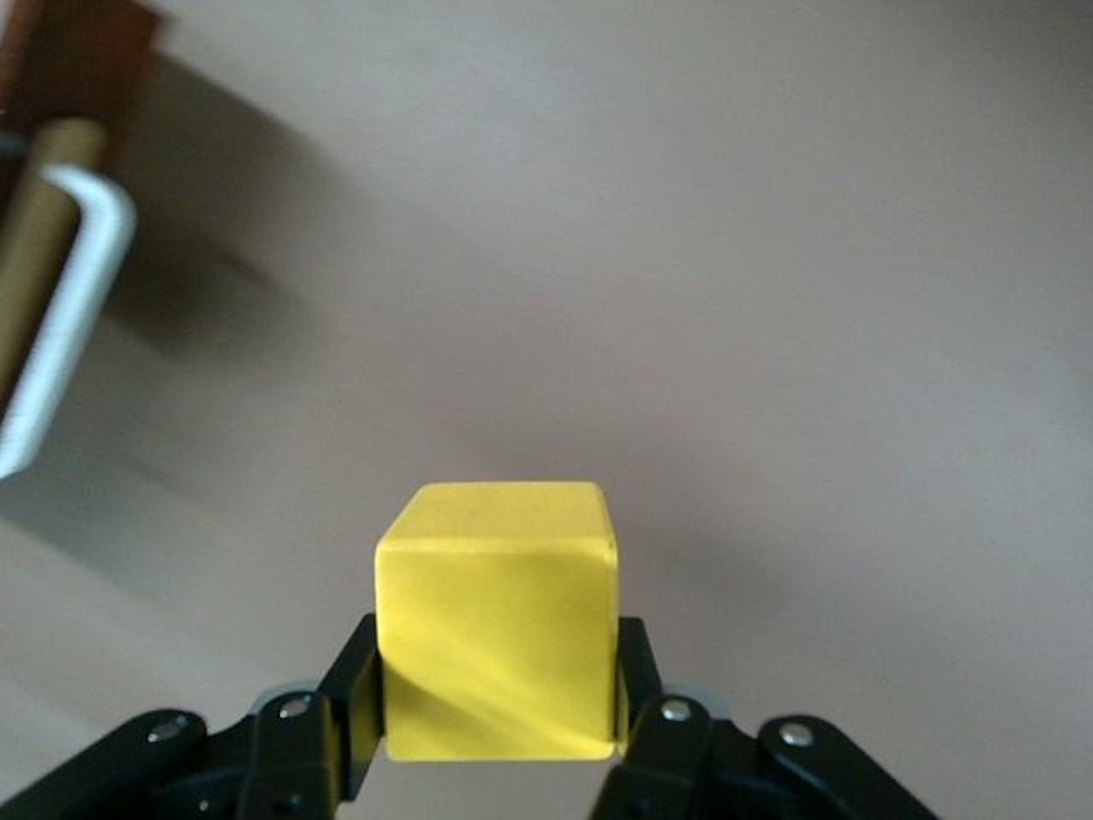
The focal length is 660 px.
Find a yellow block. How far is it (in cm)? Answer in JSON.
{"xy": [497, 619], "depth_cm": 13.7}
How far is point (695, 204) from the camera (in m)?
0.412
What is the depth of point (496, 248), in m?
0.426
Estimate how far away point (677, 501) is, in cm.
45.2
